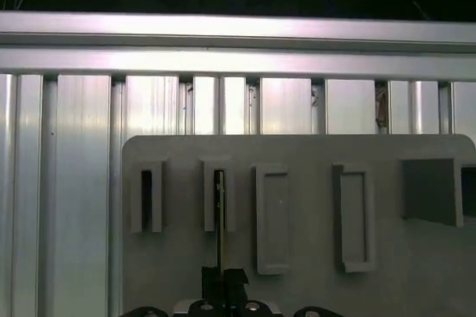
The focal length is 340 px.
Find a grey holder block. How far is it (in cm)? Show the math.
Pixel: (352, 179)
Endpoints: (352, 164), (356, 272)
Span in the image = √((356 - 352)² + (272 - 164)²) = 108 px
Actual span ≈ 5.8 cm
Distance from the camera = focal length × actual span / span in the image = 340 × 5.8 / 108 = 18.3 cm
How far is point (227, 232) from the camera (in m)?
0.191
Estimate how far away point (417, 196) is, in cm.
18.4
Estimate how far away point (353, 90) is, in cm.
20.6
